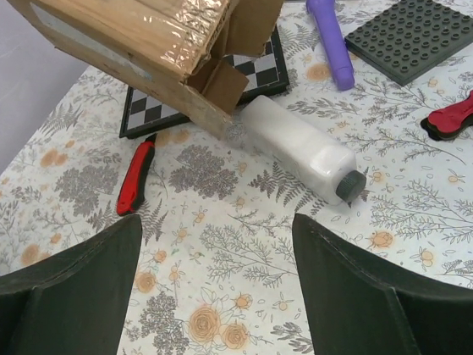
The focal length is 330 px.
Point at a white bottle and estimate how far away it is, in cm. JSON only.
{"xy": [323, 164], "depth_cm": 36.4}
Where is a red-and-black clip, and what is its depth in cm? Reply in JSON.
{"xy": [448, 122], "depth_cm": 38.7}
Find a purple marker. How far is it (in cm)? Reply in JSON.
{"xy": [319, 3], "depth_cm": 55.8}
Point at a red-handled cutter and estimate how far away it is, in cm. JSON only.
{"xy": [131, 194], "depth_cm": 52.0}
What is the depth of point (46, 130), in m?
0.763
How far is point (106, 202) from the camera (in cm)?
56.3
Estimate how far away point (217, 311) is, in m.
0.397
